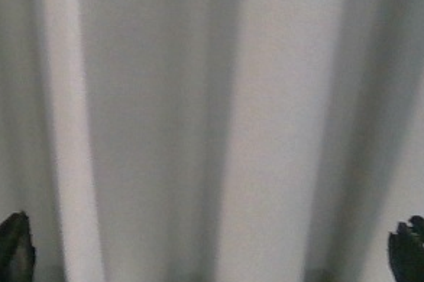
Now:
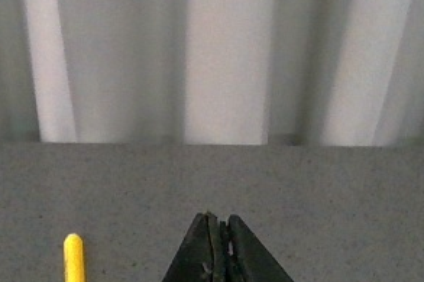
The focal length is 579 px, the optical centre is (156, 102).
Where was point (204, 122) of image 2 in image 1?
[237, 269]
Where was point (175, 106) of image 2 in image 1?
[206, 253]
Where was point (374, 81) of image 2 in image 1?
hidden
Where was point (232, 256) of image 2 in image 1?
on the gripper
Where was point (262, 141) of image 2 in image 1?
out of view
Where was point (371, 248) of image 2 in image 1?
out of view
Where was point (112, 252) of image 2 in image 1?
out of view
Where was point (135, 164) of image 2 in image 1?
out of view
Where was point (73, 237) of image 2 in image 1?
out of view
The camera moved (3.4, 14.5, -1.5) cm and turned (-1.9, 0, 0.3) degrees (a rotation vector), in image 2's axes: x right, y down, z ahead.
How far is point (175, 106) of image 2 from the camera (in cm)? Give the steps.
Match in image 1: (206, 253)
Lens distortion: small
Corrected for the turn = (206, 253) rotated by (1.9, 0, -0.3) degrees = (206, 232)
Disparity in y = 232 - 106 = 126 px
Pixels from centre = 232 - 102 = 130 px
Depth = (focal length × move down - pixels from centre × move ahead) / disparity = (579 × 14.5 - 130 × (-1.5)) / 126 = (8395.5 - (-195)) / 126 = 8590.5 / 126 = 68.2 cm
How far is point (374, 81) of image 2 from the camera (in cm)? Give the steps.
Match in image 1: hidden, so can't triangulate
Estimated depth ≈ 59.8 cm
